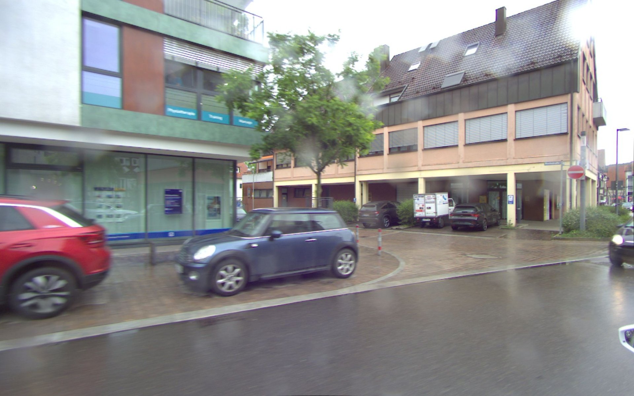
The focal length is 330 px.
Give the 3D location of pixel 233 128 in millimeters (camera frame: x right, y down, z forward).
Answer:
(-2915, -2348, 11031)

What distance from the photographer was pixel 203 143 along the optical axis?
10702 mm

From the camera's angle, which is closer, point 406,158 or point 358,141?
point 358,141

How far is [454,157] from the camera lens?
20644 millimetres

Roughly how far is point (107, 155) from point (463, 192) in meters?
26.2

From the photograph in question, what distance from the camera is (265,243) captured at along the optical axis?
5807mm

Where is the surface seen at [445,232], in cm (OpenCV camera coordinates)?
(679, 169, 1756)

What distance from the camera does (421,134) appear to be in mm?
22233

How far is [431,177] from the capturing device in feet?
81.9

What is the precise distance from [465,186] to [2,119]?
81.3 ft

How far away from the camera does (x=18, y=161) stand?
29.5 ft

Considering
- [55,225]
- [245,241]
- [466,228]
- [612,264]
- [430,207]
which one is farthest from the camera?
[430,207]

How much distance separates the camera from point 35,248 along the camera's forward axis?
4.17 m

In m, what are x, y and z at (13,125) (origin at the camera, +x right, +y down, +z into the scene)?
(-7.49, -1.76, 7.97)

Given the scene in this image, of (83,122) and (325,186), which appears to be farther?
(325,186)

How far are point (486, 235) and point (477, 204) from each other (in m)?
4.67

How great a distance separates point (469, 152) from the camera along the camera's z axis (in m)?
20.0

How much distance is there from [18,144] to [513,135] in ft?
70.7

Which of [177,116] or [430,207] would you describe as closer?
[177,116]

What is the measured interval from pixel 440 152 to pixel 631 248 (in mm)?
13784

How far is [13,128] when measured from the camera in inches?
313

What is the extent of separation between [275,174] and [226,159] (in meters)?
21.8

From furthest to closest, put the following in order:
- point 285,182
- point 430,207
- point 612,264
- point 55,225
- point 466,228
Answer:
1. point 285,182
2. point 430,207
3. point 466,228
4. point 612,264
5. point 55,225
